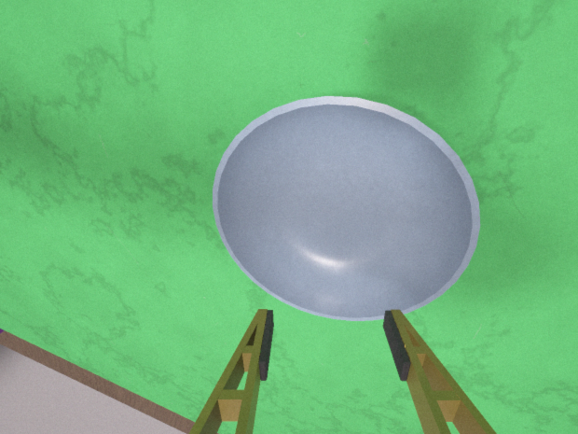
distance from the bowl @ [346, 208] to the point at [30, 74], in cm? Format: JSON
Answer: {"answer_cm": 21.3}
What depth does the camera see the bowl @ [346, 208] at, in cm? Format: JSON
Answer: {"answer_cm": 15.6}
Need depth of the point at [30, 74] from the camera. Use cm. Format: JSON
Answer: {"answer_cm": 17.5}
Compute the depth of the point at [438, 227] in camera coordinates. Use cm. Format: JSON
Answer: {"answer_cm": 13.4}
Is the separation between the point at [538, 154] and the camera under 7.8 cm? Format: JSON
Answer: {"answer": false}
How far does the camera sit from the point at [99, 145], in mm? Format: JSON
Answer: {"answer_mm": 191}
